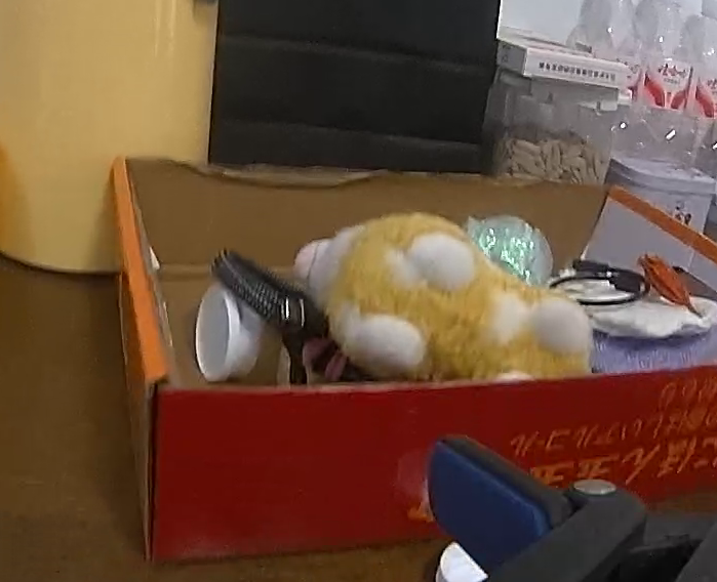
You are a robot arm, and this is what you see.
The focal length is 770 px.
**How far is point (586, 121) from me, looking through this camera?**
I'd say 59.4 cm.

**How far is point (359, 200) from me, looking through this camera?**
I'd say 44.9 cm.

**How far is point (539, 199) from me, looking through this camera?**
I'd say 49.0 cm.

